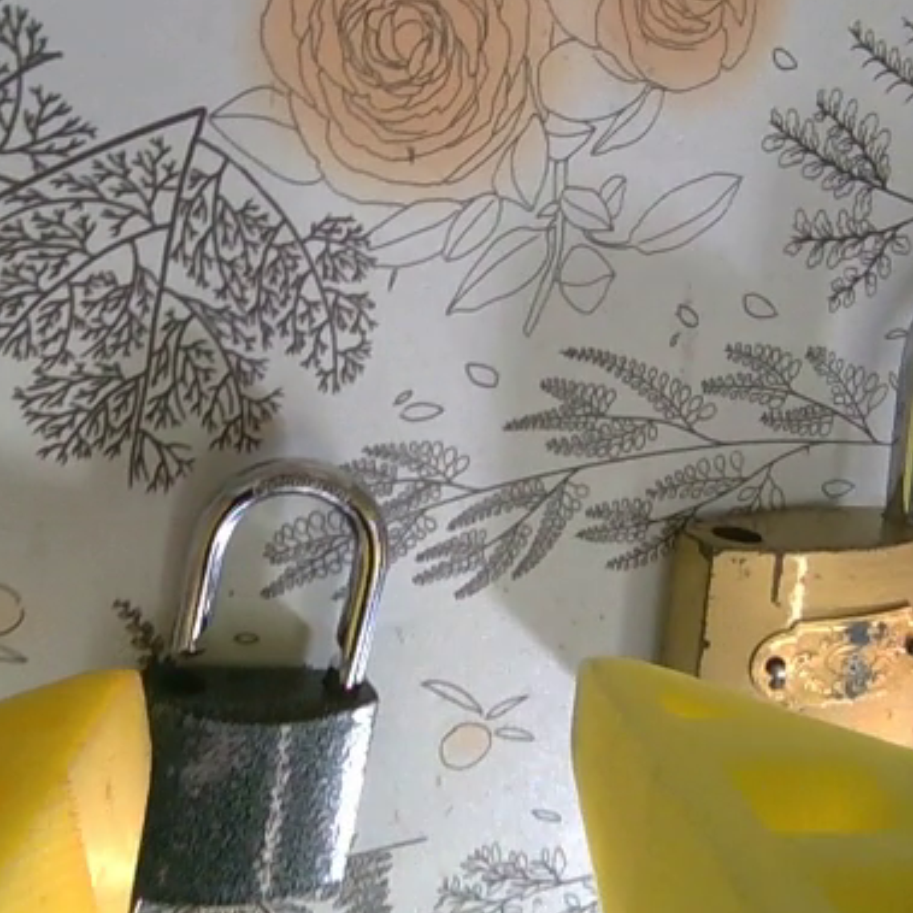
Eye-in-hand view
- to line up with the small dark padlock near (258, 750), should the gripper go left or right?
- left
- From the camera's view, compared with the small dark padlock near (258, 750), is the brass padlock near (810, 608) right or left?
- right
- To drag the brass padlock near (810, 608) across to the small dark padlock near (258, 750), does it go up or down in the image?
- down
